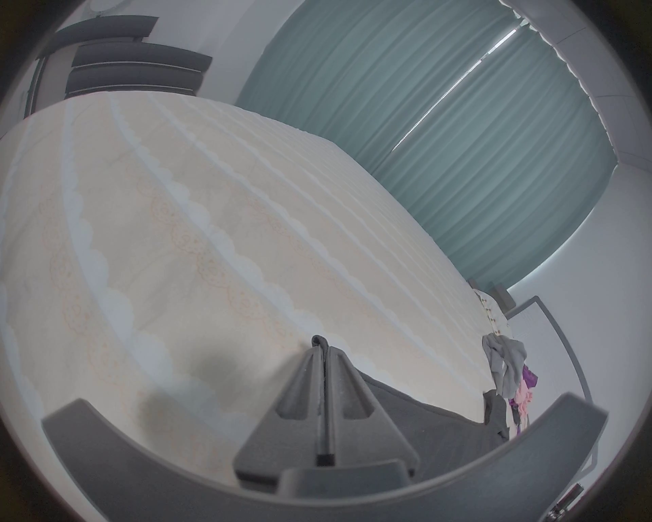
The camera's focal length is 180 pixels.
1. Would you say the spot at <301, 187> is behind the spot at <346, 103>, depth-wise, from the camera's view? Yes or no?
no
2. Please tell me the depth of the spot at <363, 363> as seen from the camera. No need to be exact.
126 mm
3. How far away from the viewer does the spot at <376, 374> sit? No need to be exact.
126 mm
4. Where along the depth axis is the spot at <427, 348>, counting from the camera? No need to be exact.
197 mm
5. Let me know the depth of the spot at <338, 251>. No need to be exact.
203 mm
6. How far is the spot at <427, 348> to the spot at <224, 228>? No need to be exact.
263 mm
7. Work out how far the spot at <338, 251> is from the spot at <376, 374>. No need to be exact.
132 mm
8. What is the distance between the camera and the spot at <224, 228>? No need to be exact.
122 mm
